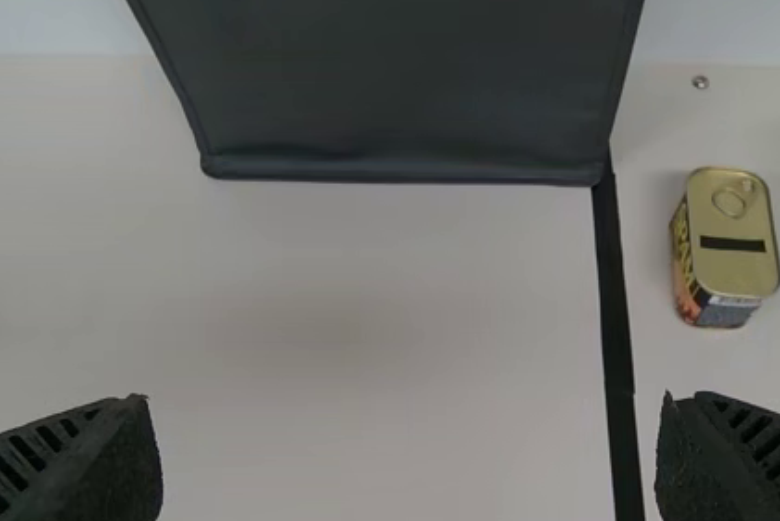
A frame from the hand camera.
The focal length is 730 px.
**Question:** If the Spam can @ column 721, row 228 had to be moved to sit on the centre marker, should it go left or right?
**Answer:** Left

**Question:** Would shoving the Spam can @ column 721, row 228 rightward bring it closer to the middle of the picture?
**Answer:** No

